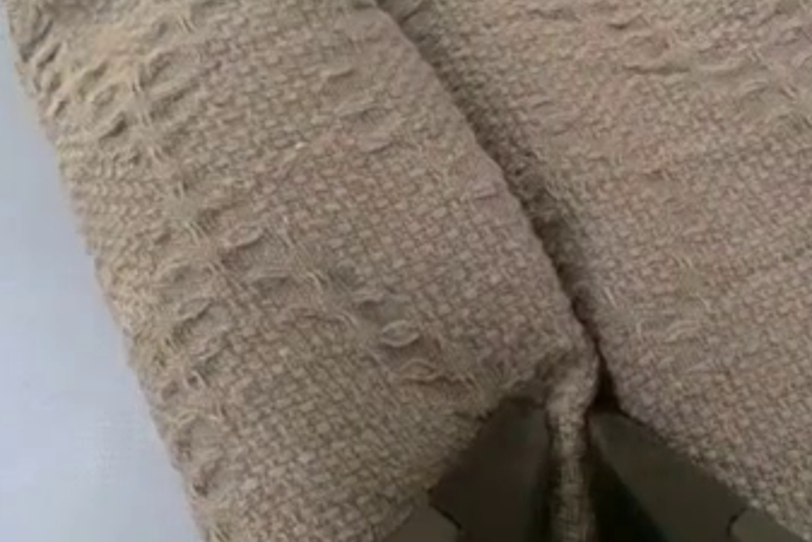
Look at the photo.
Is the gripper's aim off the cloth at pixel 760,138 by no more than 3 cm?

no

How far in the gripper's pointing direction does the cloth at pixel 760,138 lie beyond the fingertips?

roughly 0.029 m

